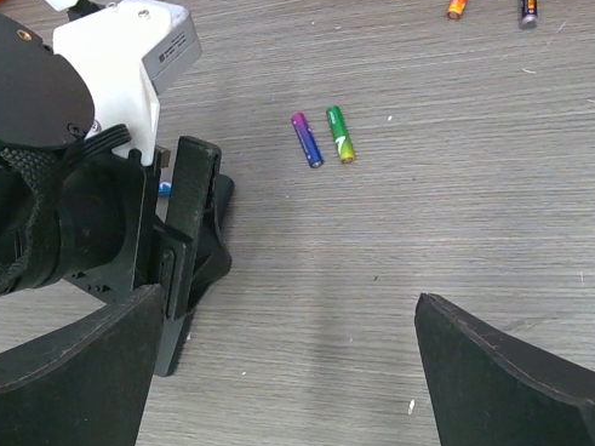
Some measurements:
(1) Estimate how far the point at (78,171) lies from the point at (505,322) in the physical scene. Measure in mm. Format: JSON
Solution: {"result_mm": 249}
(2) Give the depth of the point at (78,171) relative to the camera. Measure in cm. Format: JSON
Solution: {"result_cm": 21.9}
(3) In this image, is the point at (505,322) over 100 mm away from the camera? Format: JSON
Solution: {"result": true}
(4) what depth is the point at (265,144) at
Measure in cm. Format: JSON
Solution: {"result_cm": 36.0}
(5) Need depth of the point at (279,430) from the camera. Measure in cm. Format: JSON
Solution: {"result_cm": 29.8}
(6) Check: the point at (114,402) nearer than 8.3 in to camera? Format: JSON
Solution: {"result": true}
